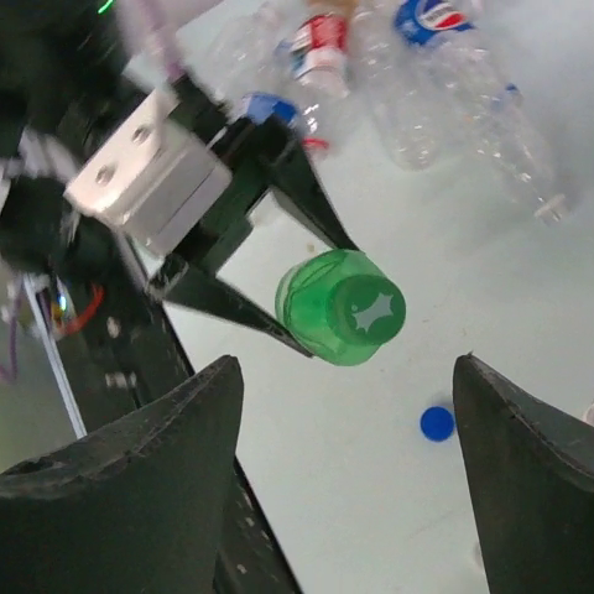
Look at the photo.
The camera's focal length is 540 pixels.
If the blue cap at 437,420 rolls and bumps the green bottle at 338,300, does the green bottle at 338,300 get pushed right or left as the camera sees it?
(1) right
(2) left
2
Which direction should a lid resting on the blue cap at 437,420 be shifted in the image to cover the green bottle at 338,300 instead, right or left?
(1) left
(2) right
1
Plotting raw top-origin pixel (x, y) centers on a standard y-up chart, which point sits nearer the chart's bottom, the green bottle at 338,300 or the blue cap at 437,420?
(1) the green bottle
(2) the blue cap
1
